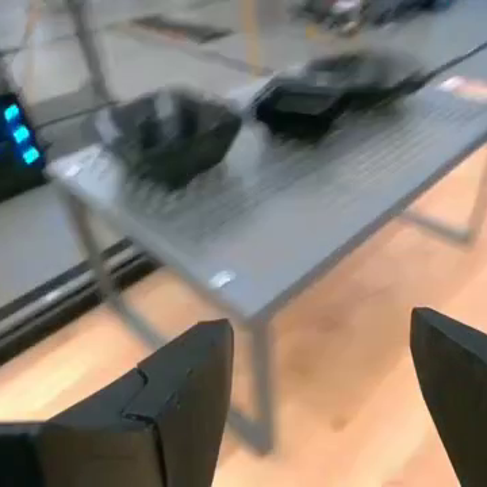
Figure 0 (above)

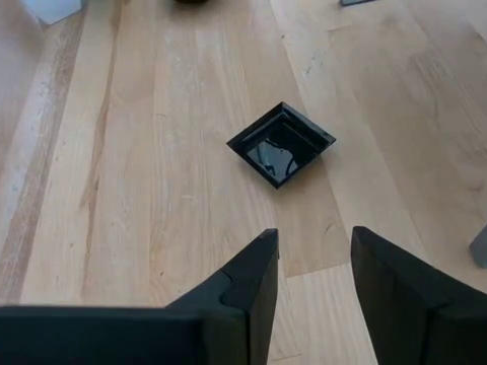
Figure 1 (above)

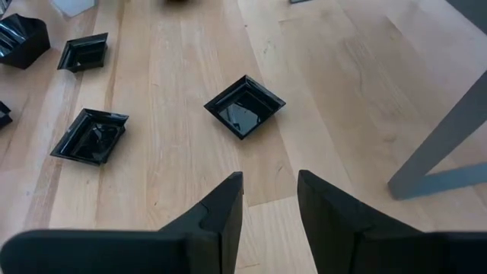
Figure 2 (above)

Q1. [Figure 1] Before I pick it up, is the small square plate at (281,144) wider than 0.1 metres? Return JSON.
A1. {"answer": false}

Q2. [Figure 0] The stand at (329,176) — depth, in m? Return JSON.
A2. {"answer_m": 0.288}

